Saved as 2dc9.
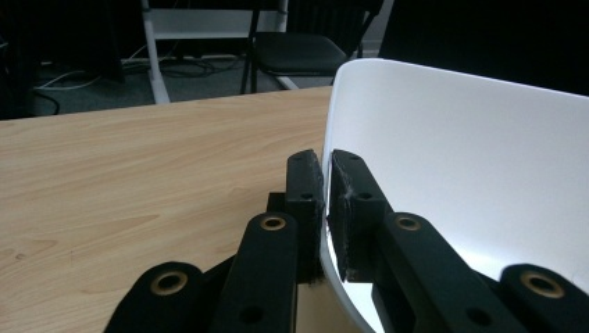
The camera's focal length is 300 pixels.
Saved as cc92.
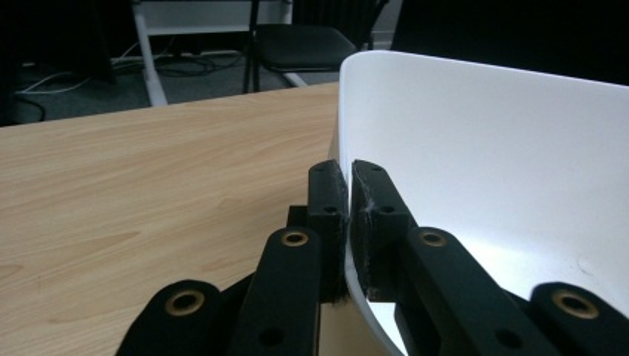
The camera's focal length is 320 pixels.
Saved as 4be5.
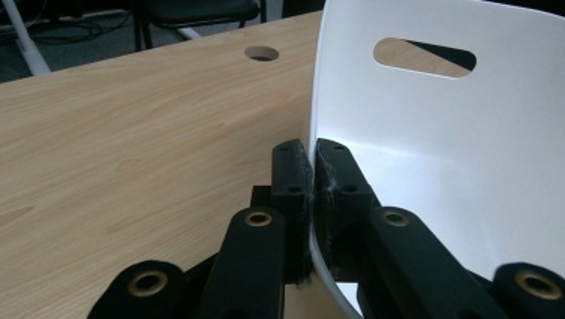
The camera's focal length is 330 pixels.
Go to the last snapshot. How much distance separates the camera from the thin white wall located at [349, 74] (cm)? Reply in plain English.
That's 26.8 cm.
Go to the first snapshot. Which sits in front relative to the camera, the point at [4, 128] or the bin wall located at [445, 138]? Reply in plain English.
The bin wall located at [445, 138] is closest.
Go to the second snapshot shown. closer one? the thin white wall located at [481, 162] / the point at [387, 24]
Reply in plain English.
The thin white wall located at [481, 162], by the look of it.
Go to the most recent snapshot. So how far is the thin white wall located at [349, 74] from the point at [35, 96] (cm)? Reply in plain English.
Close to 32.6 cm.
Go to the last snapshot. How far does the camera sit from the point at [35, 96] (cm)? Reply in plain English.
Close to 33.8 cm.
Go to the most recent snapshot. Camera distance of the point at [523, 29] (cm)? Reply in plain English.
That's 23.6 cm.
